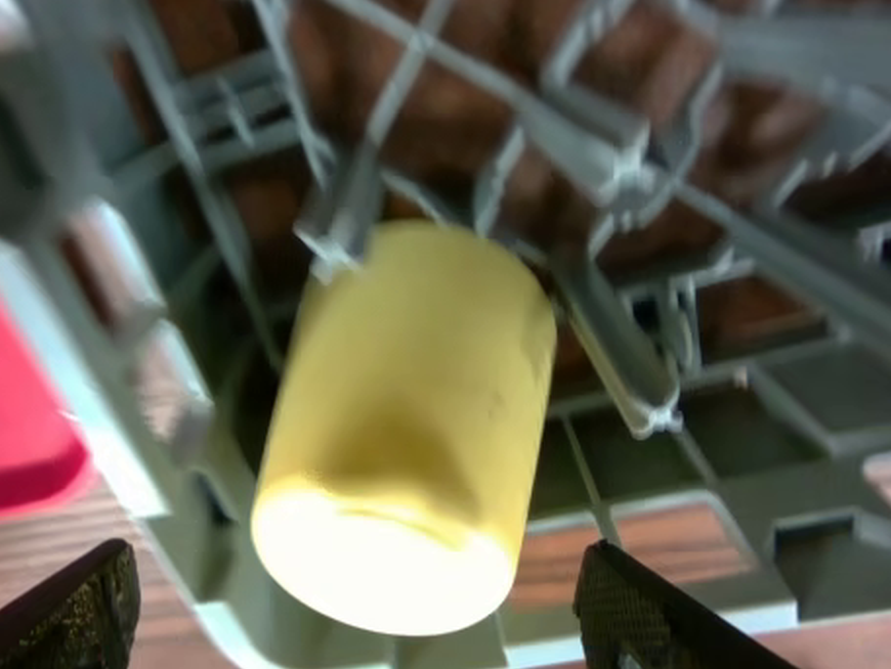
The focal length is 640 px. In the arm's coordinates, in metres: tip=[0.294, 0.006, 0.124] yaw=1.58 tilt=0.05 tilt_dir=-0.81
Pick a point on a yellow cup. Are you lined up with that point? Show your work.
Yellow cup: at (403, 429)
Spot straight below the gripper: (366, 399)
Gap right in the image ≈ 0.008 m
Gap up in the image ≈ -0.005 m
Image right, in the arm's axes = (cos(yaw), sin(yaw)) = (cos(1.58), sin(1.58)) = (-0.009, 1.000)
Image up, in the arm's axes = (-sin(yaw), cos(yaw)) = (-1.000, -0.009)
Move = gap right × image right + gap up × image up = 0.008 × (-0.009, 1.000) + (-0.005) × (-1.000, -0.009) = (0.005, 0.008) m
New position = tip + move = (0.294, 0.006) + (0.005, 0.008) = (0.299, 0.014) m
Length of the move = √(0.005² + 0.008²) = 0.009 m
Lined up (within 0.02 m)? 0.009 < 0.02, so yes
